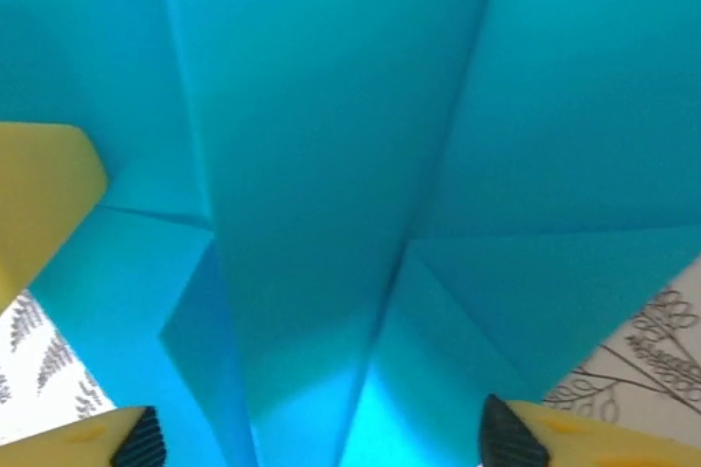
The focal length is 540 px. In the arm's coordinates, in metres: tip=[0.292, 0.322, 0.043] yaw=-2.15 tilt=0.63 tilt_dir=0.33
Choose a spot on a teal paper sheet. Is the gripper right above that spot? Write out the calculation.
Teal paper sheet: pixel (412, 136)
Going straight down, the gripper lands at: (374, 386)
Offset right in the picture ≈ 0.011 m
Offset up in the picture ≈ 0.051 m
Picture right, in the arm's axes = (cos(yaw), sin(yaw)) = (cos(-2.15), sin(-2.15)) = (-0.547, -0.837)
Picture up, in the arm's axes = (-sin(yaw), cos(yaw)) = (0.837, -0.547)
Move = offset right · picture right + offset up · picture up = 0.011 · (-0.547, -0.837) + 0.051 · (0.837, -0.547) = (0.037, -0.037) m
Goal = tip + move = (0.292, 0.322) + (0.037, -0.037) = (0.329, 0.285) m
Distance to move = √(0.037² + (-0.037)²) = 0.052 m
Lined up (within 0.02 m)? 0.052 ≥ 0.02, so no
